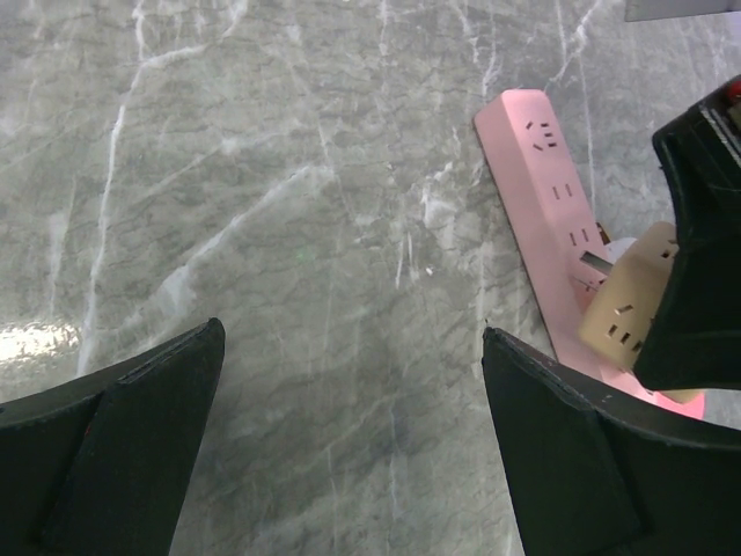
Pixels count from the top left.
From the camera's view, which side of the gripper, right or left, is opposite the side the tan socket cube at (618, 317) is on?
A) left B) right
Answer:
A)
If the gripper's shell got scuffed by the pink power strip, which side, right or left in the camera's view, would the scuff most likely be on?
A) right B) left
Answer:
A)
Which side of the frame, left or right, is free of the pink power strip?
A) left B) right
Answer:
A)
